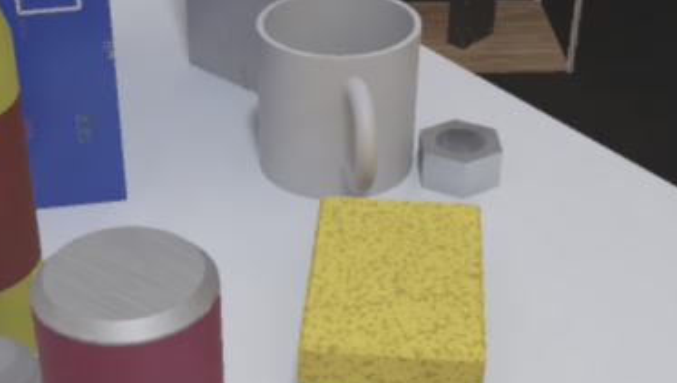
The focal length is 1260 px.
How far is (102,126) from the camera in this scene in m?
0.598

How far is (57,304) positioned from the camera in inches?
13.03

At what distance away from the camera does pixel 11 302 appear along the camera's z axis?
49.7 cm

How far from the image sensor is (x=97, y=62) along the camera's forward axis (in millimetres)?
580

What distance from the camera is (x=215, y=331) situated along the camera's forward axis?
1.135 feet

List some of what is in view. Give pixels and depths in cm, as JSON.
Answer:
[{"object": "nut", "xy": [460, 158], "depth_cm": 62.2}]

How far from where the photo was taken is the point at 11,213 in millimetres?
480

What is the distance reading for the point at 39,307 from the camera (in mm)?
334

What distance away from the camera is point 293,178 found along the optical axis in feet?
2.056
